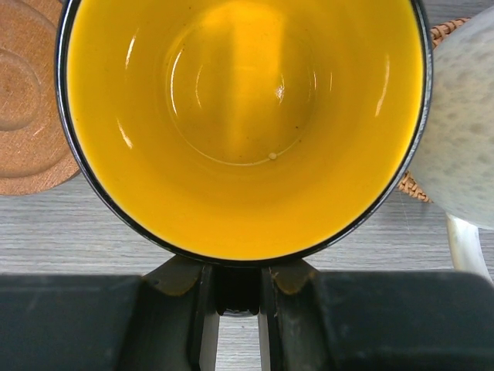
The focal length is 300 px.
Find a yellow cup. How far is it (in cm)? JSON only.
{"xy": [242, 129], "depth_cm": 14.9}
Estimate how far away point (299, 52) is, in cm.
13.4
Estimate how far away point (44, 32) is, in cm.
14.6
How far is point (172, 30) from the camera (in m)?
0.120
